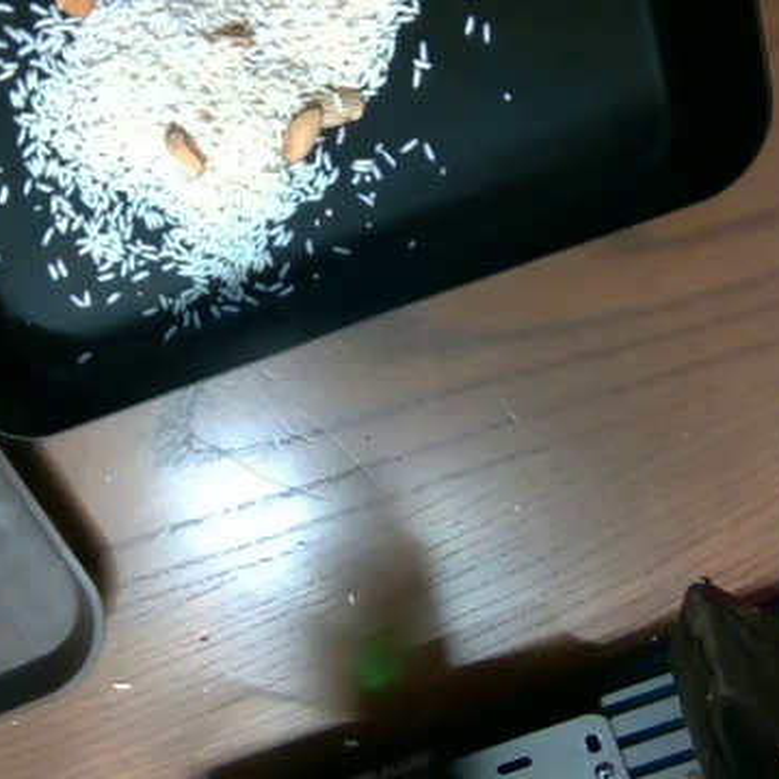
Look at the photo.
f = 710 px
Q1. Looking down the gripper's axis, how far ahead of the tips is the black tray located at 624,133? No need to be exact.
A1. 19 cm.

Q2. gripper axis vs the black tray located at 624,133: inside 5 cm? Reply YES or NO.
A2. NO.

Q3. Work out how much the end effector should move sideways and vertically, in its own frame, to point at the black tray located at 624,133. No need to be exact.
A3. Right 11 cm / up 5 cm.

